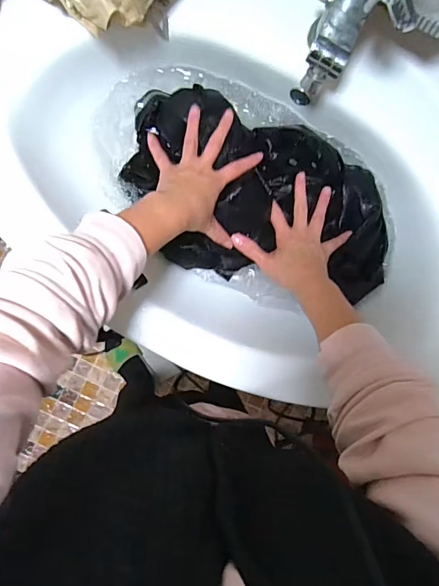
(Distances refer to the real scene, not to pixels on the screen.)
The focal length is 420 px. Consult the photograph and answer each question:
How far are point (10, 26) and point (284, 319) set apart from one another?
1.902 ft

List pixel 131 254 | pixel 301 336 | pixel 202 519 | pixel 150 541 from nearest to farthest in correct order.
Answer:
pixel 150 541 < pixel 202 519 < pixel 131 254 < pixel 301 336

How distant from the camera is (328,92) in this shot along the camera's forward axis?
53.6cm

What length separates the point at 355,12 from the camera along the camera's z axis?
454mm

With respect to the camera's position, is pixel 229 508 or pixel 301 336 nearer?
pixel 229 508

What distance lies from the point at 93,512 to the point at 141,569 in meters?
0.04

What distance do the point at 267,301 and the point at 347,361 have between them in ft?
0.68

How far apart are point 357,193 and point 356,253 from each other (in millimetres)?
83

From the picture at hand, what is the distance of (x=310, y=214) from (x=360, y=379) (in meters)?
0.26

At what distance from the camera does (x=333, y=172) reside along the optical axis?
594 mm

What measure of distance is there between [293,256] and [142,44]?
34.3cm

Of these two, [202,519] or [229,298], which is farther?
[229,298]

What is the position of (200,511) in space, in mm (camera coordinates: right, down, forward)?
(-12, 135, 262)

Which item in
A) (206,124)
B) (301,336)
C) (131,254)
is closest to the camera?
(131,254)

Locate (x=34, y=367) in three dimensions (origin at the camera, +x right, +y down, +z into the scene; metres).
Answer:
(-0.121, 0.049, 0.277)

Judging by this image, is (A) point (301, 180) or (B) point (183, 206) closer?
(B) point (183, 206)

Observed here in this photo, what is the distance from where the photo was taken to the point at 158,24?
516 millimetres

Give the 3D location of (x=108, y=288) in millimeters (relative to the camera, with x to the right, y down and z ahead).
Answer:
(-92, -3, 351)

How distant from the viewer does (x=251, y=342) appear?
573 mm

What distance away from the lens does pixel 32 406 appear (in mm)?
272

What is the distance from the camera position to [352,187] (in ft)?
1.95

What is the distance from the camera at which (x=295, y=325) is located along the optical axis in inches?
23.64

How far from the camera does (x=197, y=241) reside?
571 millimetres
